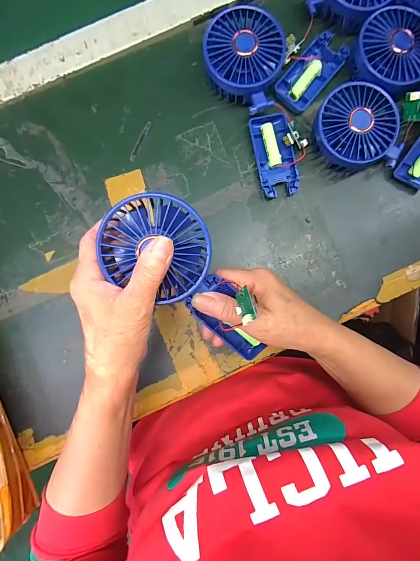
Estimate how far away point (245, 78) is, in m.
0.318
